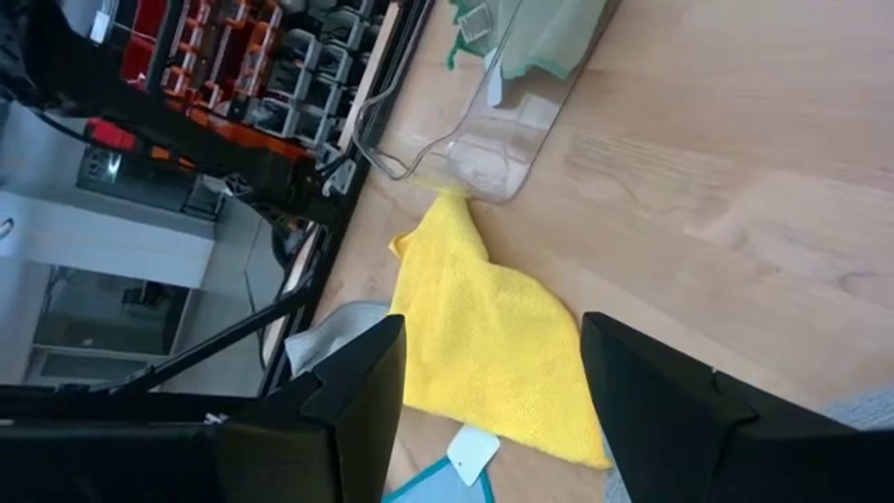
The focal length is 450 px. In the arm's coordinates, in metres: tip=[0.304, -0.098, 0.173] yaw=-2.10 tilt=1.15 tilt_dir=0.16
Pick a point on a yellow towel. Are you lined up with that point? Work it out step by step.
Yellow towel: at (488, 336)
Spot straight below the gripper: (797, 389)
Gap right in the image ≈ -0.189 m
Gap up in the image ≈ 0.060 m
Image right, in the arm's axes = (cos(yaw), sin(yaw)) = (cos(-2.10), sin(-2.10)) = (-0.505, -0.863)
Image up, in the arm's axes = (-sin(yaw), cos(yaw)) = (0.863, -0.505)
Move = gap right × image right + gap up × image up = -0.189 × (-0.505, -0.863) + 0.060 × (0.863, -0.505) = (0.147, 0.133) m
Target = tip + move = (0.304, -0.098) + (0.147, 0.133) = (0.451, 0.035) m
Distance to move = √(0.147² + 0.133²) = 0.198 m
Lined up (within 0.02 m)? 0.198 ≥ 0.02, so no
